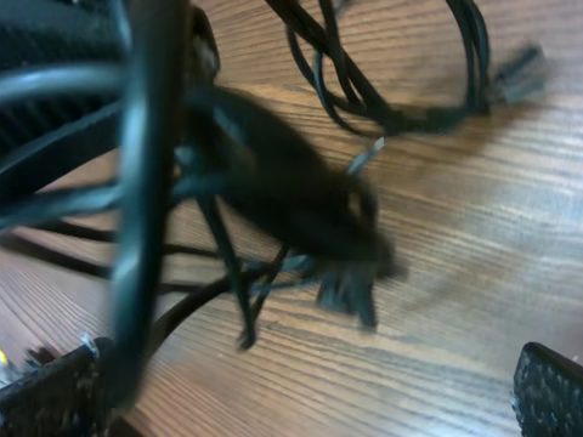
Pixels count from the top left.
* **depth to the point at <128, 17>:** 7.0 cm
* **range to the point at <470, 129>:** 24.0 cm
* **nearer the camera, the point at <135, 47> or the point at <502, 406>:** the point at <135, 47>
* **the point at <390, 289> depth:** 26.6 cm
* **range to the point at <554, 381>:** 7.5 cm
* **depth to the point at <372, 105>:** 28.4 cm
